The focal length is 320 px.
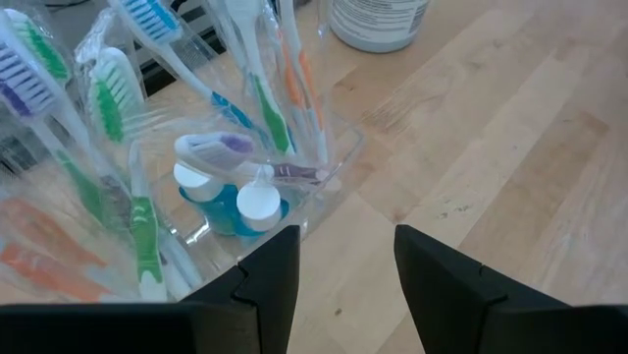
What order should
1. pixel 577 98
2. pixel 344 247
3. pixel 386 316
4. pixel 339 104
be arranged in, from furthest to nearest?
pixel 577 98 → pixel 339 104 → pixel 344 247 → pixel 386 316

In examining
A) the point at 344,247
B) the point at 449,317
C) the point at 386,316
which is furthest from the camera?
the point at 344,247

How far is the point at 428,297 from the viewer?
0.081 meters

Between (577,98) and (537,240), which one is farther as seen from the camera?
(577,98)

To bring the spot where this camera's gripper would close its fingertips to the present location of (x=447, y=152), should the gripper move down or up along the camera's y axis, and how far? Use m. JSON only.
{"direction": "up", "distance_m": 0.044}

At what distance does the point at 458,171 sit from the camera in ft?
0.950

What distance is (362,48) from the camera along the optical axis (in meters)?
0.341

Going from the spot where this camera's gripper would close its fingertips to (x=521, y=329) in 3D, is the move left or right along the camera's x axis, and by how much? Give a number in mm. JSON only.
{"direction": "right", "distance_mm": 22}

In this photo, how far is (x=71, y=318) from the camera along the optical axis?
0.117 ft

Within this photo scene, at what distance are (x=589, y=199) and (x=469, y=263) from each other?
0.975 feet

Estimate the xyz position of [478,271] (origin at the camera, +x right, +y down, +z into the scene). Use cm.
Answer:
(3.6, 2.1, 7.1)

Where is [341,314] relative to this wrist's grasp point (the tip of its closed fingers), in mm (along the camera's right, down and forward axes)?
(8, 78, 120)

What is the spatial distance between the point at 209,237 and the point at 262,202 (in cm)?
10.9

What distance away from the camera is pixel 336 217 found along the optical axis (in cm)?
26.2

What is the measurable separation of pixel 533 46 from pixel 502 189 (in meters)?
0.208

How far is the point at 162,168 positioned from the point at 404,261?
24.0cm

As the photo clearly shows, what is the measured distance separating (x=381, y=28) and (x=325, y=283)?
24.9 centimetres

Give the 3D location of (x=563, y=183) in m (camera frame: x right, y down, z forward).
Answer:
(0.229, 0.003, 0.291)

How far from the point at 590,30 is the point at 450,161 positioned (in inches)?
11.48

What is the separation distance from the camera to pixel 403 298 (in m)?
0.237

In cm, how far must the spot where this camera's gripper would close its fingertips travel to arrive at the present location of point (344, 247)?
14.7

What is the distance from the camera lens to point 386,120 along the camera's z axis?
31.0 centimetres

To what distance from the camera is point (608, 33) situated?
392 mm

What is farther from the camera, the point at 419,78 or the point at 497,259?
the point at 419,78

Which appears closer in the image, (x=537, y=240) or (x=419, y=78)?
(x=537, y=240)

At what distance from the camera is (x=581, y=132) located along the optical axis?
31.9 cm

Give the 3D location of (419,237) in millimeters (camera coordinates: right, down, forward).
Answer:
(30, 17, 93)
